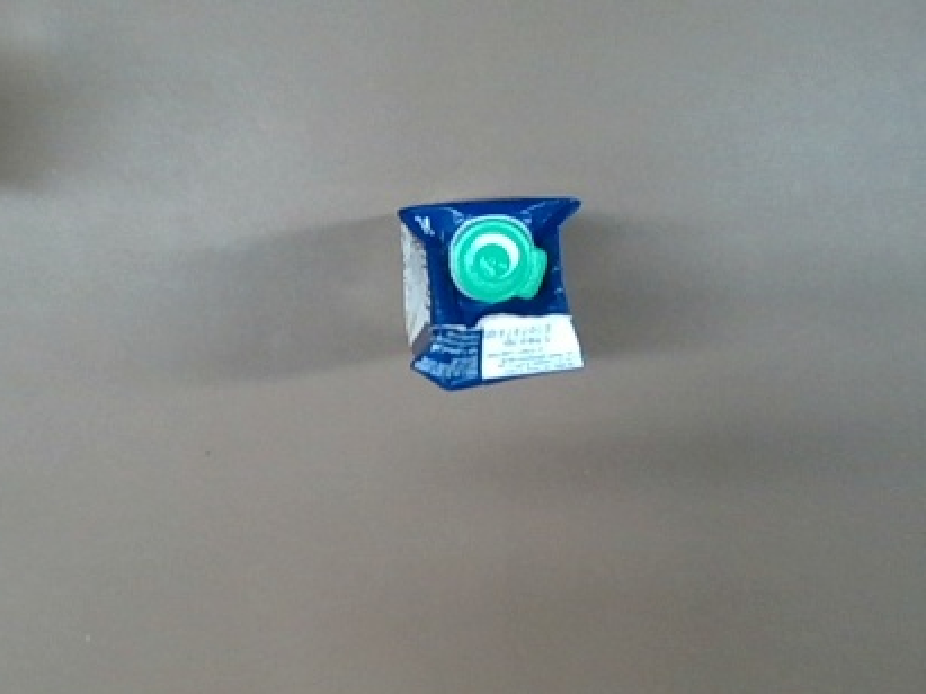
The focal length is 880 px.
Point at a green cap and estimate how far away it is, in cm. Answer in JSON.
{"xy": [499, 264], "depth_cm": 34.1}
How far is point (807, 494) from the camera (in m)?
0.56
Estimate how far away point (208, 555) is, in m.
0.57
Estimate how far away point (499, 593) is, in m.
0.58
